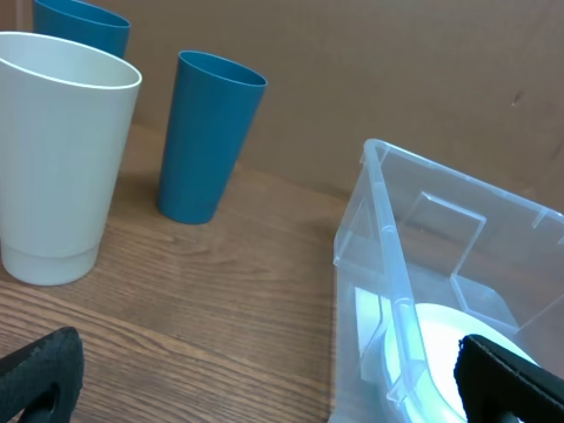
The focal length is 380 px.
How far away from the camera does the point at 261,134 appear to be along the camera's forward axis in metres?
0.592

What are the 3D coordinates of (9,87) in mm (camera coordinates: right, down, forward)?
(-146, -67, 200)

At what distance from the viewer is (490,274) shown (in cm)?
52.6

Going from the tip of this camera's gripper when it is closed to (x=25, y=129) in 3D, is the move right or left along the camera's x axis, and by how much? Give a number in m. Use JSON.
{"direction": "left", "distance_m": 0.143}

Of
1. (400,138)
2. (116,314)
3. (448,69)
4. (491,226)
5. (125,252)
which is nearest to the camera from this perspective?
(116,314)

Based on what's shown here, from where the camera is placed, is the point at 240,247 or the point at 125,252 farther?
the point at 240,247

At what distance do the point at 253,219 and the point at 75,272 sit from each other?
0.226 m

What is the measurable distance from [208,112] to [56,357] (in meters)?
0.293

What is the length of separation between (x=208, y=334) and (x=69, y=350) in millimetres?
224

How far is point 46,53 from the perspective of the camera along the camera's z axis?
25.9cm

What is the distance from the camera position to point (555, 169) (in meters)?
0.585

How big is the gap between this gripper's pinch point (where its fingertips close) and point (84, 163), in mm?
196

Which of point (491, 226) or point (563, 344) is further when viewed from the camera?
point (491, 226)

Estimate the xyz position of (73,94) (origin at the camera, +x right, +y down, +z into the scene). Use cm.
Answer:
(-11.4, -6.4, 20.5)

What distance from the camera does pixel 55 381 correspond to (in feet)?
0.269

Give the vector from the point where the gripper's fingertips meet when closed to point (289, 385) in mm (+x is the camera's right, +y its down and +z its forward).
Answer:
(9, 99, 194)

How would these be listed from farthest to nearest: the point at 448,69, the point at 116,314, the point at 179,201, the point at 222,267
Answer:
1. the point at 448,69
2. the point at 179,201
3. the point at 222,267
4. the point at 116,314

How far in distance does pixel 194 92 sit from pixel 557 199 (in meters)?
0.585

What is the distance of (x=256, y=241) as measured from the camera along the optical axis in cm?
43.7

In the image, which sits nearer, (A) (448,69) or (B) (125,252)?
(B) (125,252)

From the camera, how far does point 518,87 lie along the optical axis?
53.3 cm

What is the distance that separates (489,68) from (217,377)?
52.0cm

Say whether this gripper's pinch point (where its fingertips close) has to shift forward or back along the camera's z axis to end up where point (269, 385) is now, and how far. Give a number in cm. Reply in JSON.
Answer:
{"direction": "forward", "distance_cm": 18.8}

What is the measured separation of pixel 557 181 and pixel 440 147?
0.194 m

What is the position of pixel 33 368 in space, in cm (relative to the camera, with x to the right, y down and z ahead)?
(-5.0, 3.1, 7.4)

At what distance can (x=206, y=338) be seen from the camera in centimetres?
29.8

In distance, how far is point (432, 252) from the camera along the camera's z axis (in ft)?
1.694
